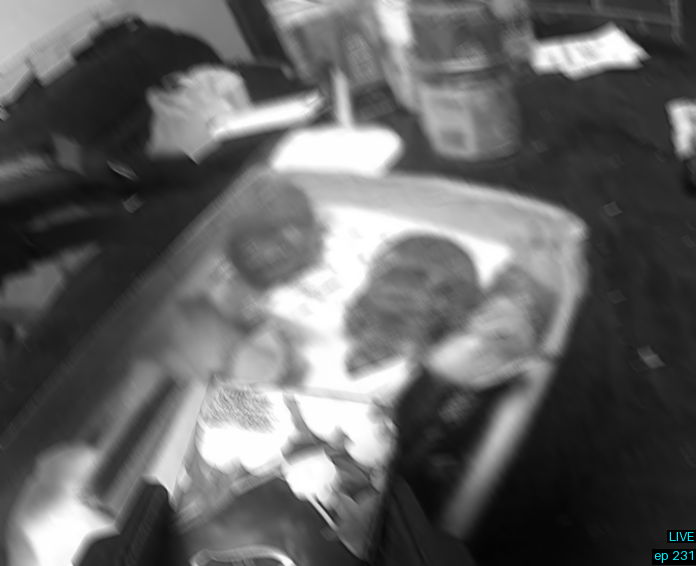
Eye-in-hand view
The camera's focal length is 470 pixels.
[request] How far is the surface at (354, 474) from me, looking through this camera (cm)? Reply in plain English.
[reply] I'd estimate 10.2 cm.
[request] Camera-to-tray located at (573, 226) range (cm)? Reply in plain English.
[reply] Depth: 21.3 cm.
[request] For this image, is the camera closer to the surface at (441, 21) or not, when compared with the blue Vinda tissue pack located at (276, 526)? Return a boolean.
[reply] False
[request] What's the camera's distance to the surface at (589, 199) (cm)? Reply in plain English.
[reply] 28.5 cm or so.
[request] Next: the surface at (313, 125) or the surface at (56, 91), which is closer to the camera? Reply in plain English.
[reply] the surface at (313, 125)
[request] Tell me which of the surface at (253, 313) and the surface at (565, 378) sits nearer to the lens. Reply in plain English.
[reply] The surface at (565, 378) is the nearer one.
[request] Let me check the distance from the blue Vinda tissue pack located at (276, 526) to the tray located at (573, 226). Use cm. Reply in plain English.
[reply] Straight line: 19.3 cm.
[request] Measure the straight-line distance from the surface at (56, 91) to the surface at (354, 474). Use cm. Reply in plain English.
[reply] They're about 136.3 cm apart.
